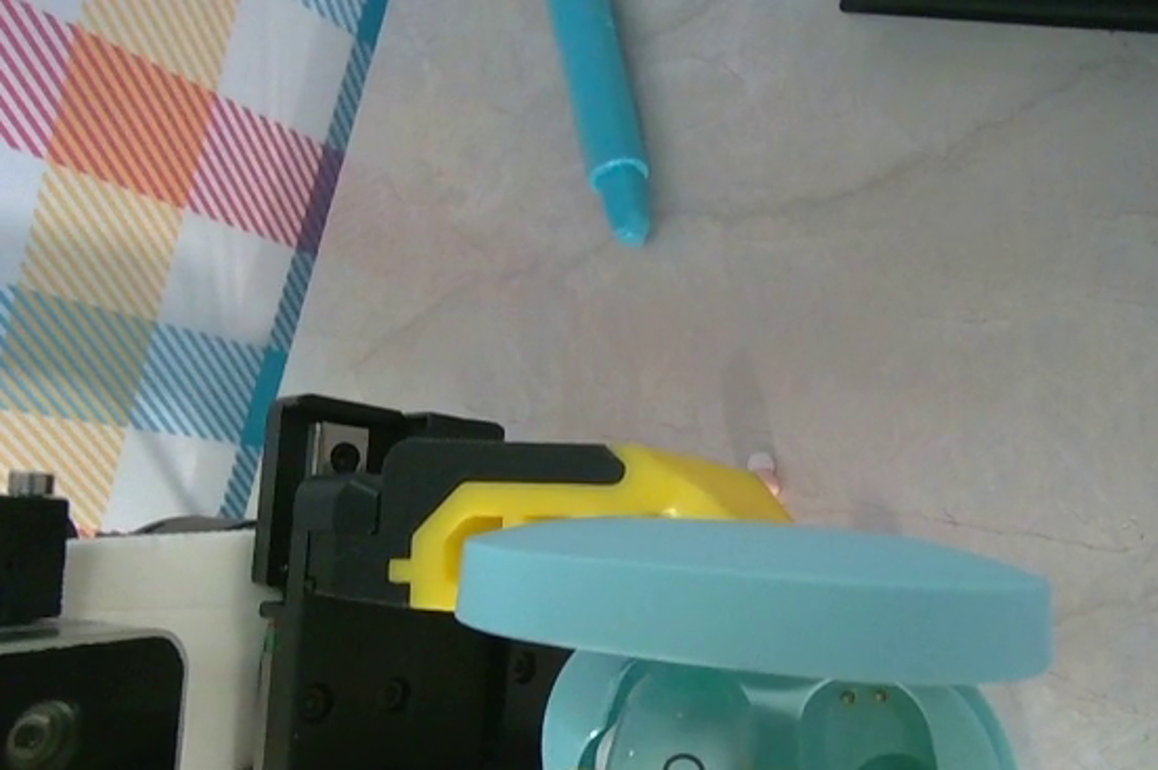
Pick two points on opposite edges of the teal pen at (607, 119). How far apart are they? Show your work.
True size ≈ 3.1 cm
Edges: (577, 126), (637, 113)
Size in the image = √((637 − 577)² + (126 − 113)²) = 61 px
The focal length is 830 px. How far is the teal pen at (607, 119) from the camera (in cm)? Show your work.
Distance = focal length × true size ÷ size in the image = 830 × 3.1 ÷ 61 = 42.2 cm
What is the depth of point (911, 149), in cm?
34.7
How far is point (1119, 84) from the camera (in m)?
0.30
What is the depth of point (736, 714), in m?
0.09
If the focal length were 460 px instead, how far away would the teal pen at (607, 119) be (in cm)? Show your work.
Distance = focal length × true size ÷ size in the image = 460 × 3.1 ÷ 61 = 23.4 cm
